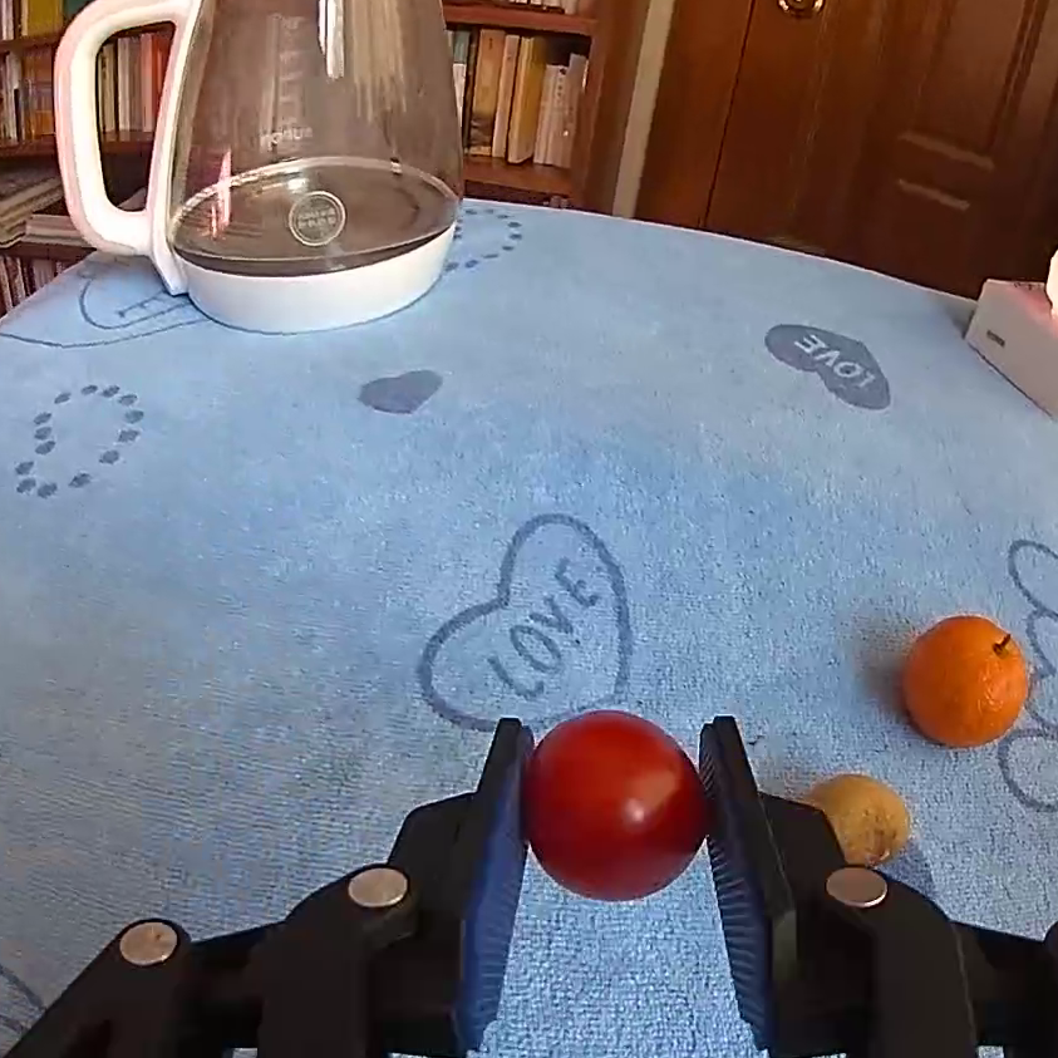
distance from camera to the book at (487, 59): 103.4 cm
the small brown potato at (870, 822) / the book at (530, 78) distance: 118.1 cm
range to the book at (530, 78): 103.3 cm
